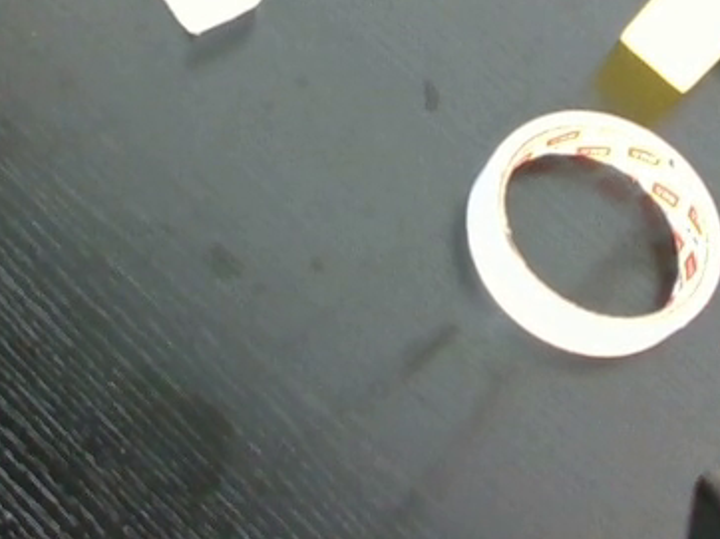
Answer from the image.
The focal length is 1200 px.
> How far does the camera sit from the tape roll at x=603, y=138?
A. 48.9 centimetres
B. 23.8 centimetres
A. 48.9 centimetres
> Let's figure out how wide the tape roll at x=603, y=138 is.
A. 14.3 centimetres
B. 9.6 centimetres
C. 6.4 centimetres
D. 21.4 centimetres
B. 9.6 centimetres
